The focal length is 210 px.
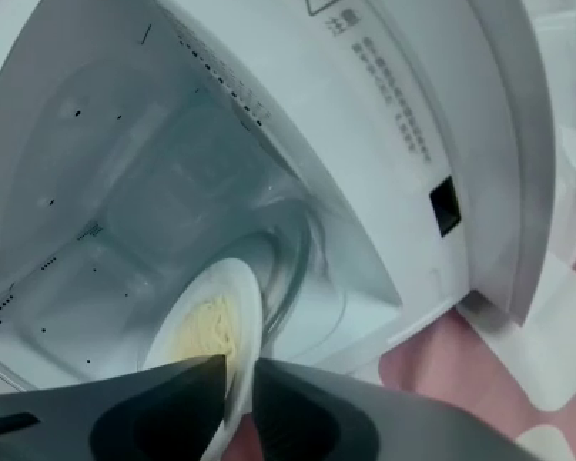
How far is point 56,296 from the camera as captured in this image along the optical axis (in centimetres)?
15.4

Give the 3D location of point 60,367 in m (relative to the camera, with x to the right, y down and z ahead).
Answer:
(-0.216, 0.137, 0.112)

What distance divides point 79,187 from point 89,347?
0.193 meters

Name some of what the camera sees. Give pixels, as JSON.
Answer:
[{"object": "plate", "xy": [203, 326]}]

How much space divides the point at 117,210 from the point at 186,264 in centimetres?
14.5

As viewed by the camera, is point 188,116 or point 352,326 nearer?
point 352,326

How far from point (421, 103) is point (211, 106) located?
0.269 meters

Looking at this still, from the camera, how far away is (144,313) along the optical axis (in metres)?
0.259

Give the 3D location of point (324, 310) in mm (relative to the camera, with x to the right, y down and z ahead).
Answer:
(22, 46, 122)

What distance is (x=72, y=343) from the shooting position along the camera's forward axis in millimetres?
145

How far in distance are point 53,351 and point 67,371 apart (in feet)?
0.092

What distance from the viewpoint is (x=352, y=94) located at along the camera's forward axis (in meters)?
0.051

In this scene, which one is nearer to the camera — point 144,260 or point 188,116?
point 188,116

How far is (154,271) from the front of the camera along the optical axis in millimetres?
317

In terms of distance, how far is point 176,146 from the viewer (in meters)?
0.259

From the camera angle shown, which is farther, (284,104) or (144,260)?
(144,260)

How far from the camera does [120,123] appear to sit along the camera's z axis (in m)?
0.159

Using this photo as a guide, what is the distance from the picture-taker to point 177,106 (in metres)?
0.217
